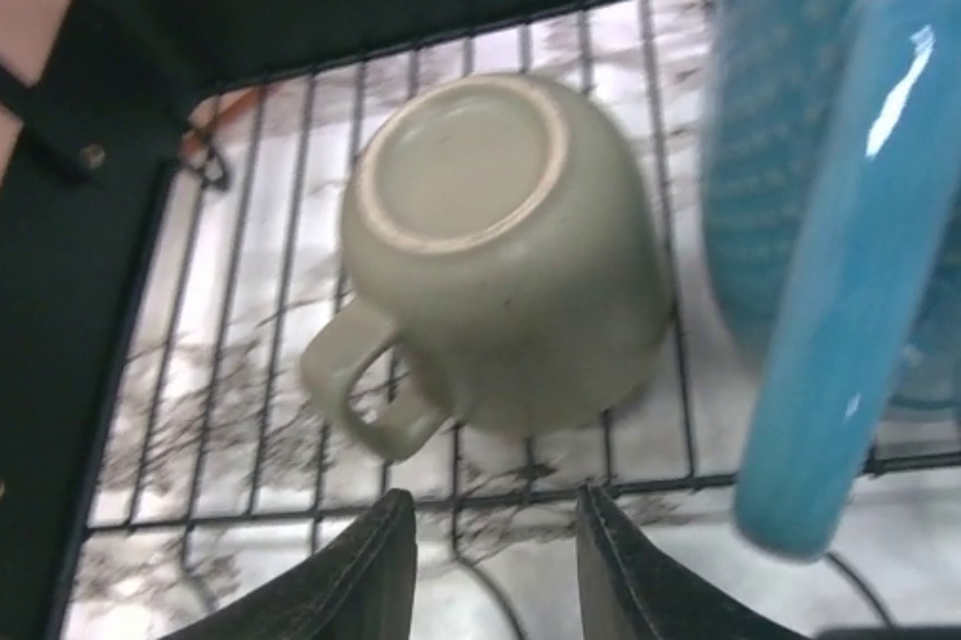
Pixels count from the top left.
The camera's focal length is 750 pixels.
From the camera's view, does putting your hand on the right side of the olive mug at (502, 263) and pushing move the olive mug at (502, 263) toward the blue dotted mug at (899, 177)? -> No
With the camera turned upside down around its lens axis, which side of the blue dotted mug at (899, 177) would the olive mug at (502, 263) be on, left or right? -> Right
